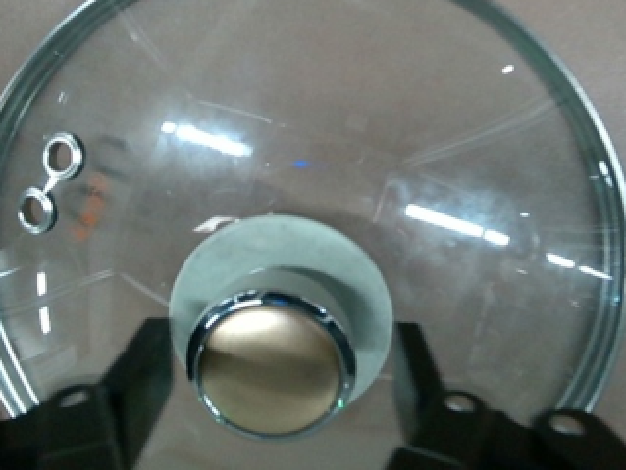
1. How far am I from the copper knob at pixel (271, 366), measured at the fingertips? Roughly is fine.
approximately 1 inch
